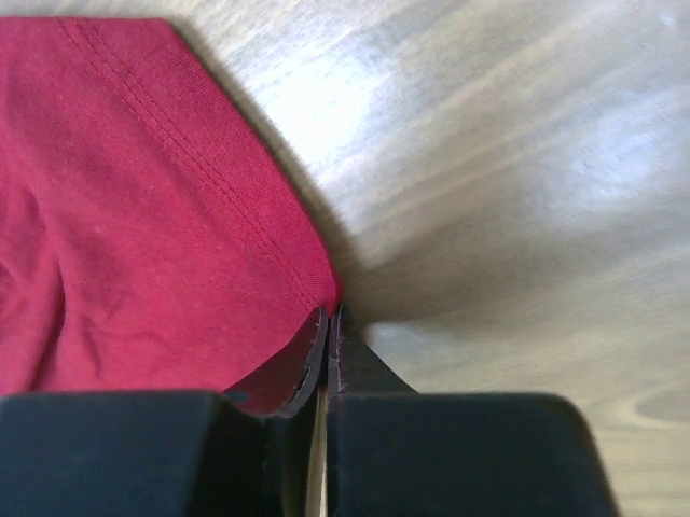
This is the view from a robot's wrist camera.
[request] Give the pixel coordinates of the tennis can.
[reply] No tennis can in this image
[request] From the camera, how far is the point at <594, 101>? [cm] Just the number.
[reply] 10.1
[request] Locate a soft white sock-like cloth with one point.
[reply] Not in this picture
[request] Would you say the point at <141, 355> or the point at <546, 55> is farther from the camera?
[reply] point at <141, 355>
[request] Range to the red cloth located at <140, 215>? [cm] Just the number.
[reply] 15.0
